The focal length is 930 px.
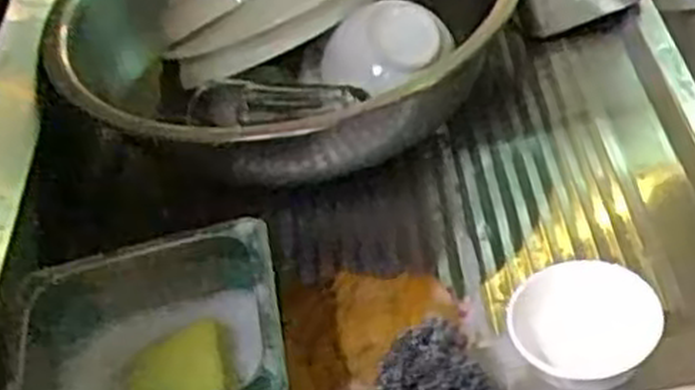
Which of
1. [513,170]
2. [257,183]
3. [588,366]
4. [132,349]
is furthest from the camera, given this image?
[513,170]

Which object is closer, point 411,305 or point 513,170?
point 411,305

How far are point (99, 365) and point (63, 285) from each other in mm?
62

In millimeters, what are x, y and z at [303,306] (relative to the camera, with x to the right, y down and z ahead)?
(-31, 81, 680)

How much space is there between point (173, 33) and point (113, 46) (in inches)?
2.09

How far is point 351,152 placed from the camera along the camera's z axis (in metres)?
0.782

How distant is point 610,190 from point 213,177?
0.398m

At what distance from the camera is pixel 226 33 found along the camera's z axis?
2.730 feet

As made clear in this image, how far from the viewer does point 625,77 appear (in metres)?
1.001

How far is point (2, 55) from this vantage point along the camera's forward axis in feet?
2.846

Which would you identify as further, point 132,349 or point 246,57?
point 246,57

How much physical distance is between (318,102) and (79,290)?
239 mm

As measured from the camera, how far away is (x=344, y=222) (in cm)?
82.7

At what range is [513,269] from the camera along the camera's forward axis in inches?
35.82

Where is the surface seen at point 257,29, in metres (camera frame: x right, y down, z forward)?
(-0.075, -0.141, 0.820)

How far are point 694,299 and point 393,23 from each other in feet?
1.434

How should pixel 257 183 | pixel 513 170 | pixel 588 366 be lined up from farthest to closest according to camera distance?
pixel 513 170
pixel 257 183
pixel 588 366

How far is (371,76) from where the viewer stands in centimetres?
78.6

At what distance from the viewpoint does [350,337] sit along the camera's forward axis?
662mm

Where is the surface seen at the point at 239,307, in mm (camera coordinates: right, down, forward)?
(-74, 79, 653)

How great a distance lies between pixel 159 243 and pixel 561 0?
463 mm

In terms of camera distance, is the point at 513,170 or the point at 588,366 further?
the point at 513,170

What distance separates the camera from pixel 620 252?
36.66 inches
